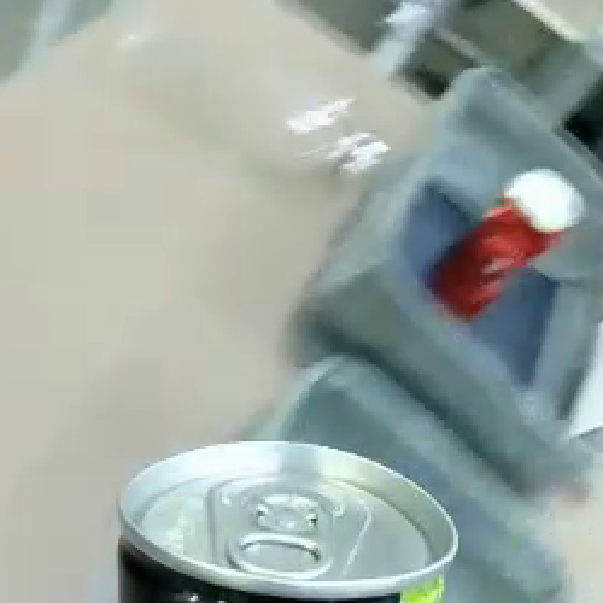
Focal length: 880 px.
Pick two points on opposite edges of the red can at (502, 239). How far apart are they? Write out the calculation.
Physical span ≈ 4.4 cm
Endpoints: (483, 220), (526, 263)
Span in the image = √((526 − 483)² + (263 − 220)²) = 61 px
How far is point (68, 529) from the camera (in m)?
0.490
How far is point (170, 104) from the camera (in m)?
0.667
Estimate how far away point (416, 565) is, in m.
0.134
